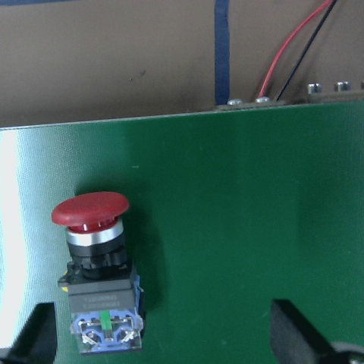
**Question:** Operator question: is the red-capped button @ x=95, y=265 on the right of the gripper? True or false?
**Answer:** False

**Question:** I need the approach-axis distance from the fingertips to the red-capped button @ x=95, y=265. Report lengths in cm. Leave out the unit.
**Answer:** 1.5

